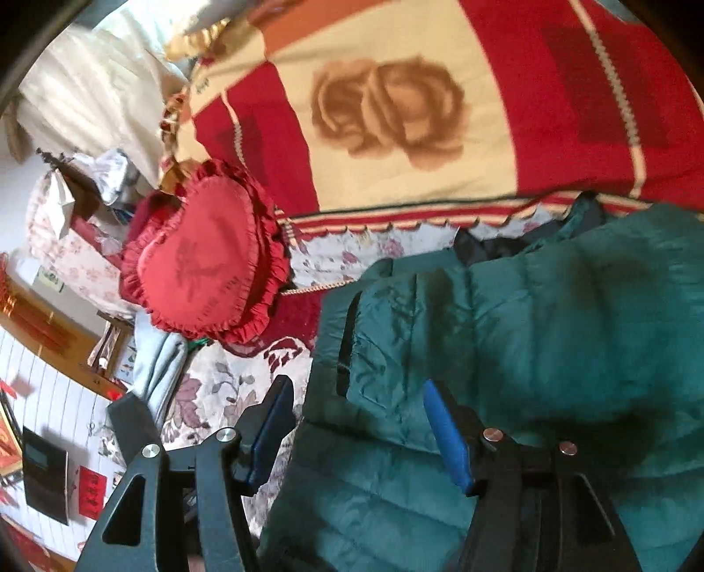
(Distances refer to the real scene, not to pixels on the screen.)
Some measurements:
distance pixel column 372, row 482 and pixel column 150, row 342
roughly 0.630m
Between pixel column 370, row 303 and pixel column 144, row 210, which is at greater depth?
pixel column 144, row 210
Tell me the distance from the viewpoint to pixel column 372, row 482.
roughly 0.190m
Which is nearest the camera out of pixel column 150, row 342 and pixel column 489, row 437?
pixel column 489, row 437
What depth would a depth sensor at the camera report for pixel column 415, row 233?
roughly 0.327m
